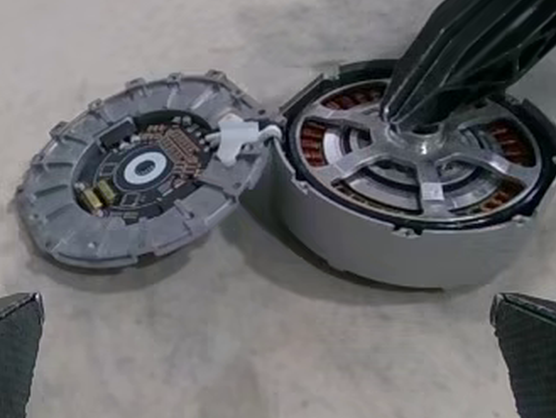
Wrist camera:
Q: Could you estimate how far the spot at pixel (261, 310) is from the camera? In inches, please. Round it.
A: It's 8 inches away.
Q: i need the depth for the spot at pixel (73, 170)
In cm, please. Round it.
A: It's 24 centimeters away.
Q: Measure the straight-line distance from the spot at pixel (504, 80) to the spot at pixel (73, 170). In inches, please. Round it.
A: ~6 inches
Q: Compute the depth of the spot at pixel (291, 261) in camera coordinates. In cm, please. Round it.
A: Somewhere near 22 centimeters.
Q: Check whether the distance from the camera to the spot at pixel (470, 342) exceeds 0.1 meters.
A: yes
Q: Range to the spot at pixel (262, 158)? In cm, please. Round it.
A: Maybe 22 centimeters.
